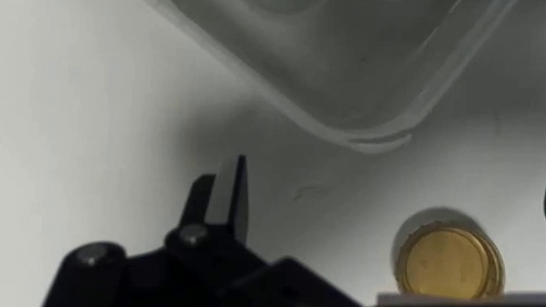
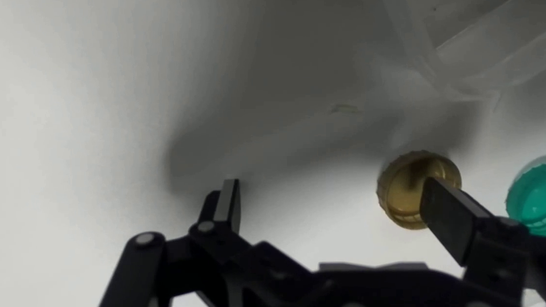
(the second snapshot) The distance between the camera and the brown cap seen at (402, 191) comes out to seventeen centimetres.
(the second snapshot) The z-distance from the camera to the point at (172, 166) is fifteen centimetres.
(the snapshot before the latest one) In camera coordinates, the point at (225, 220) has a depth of twelve centimetres.
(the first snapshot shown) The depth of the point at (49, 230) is twenty-two centimetres.
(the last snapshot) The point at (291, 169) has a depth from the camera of sixteen centimetres.
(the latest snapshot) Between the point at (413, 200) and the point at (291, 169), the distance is six centimetres.
